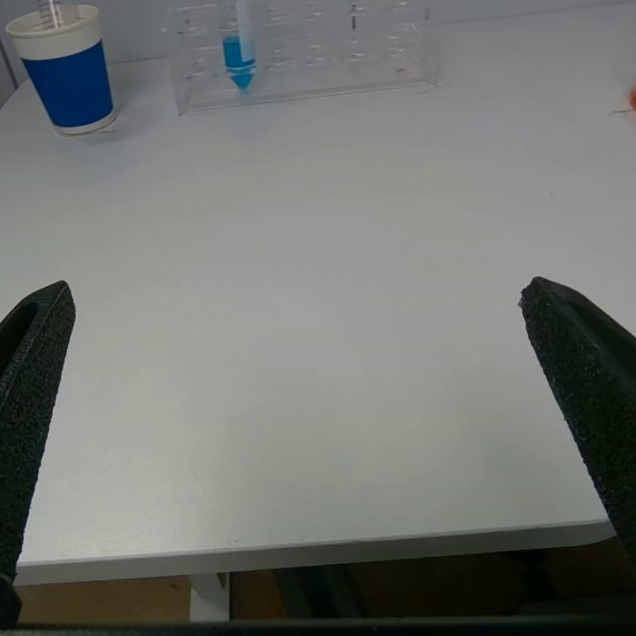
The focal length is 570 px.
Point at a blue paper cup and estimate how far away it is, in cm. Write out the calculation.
Location: (59, 49)
Endpoints: (31, 80), (105, 60)
Apparent span = √((105 − 31)² + (80 − 60)²) = 77 px
Real span ≈ 6.4 cm
Distance from the camera = focal length × real span ÷ apparent span = 570 × 6.4 ÷ 77 = 47.4 cm
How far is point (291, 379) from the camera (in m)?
0.27
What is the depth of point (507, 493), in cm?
21.9
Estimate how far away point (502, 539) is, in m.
0.21
